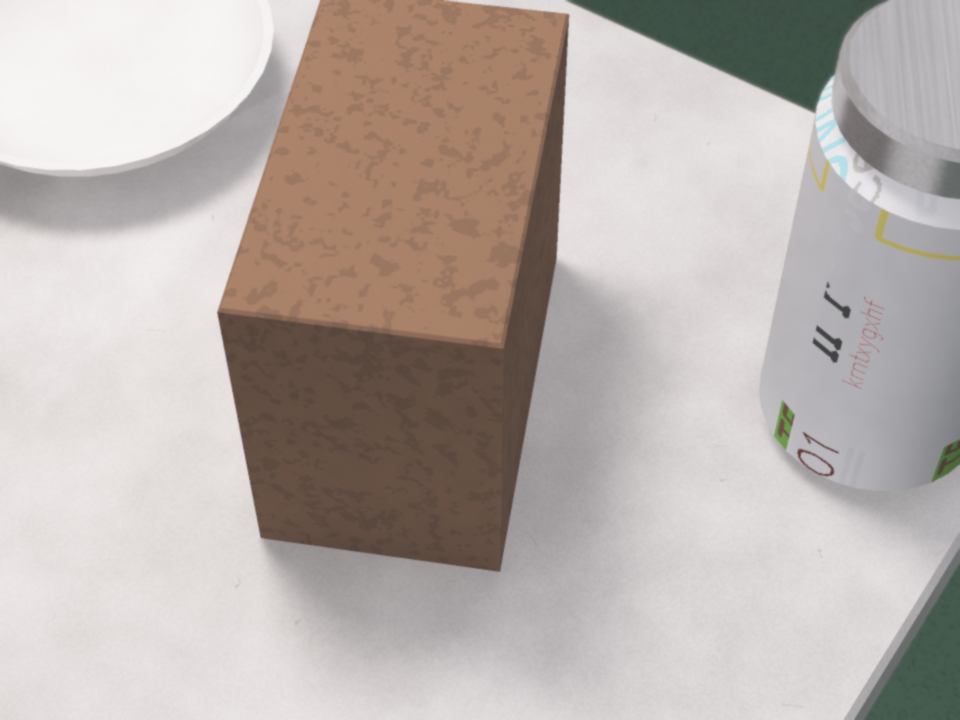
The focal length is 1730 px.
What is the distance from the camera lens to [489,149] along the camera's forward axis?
0.415 metres

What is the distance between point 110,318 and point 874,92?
23.8cm

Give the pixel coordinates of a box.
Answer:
(400, 278)

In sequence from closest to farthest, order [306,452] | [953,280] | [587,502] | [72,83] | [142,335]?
[953,280] < [306,452] < [587,502] < [142,335] < [72,83]

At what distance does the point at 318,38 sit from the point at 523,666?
6.60 inches

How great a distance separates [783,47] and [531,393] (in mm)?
1400

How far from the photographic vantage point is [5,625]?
446mm

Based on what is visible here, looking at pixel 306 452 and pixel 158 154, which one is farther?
pixel 158 154

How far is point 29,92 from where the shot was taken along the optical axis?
560mm

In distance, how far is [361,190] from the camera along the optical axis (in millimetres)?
407

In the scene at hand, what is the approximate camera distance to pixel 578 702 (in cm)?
43.2

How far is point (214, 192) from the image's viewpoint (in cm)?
53.9

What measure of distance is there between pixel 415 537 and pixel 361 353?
0.250 ft

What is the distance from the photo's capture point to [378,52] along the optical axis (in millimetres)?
436

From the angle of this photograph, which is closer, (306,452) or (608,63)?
(306,452)

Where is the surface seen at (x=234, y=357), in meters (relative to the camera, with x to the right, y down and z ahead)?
(-0.056, -0.001, 0.398)

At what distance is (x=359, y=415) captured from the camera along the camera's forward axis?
0.408 metres

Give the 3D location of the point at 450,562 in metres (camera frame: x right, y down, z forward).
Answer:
(-0.008, 0.053, 0.455)
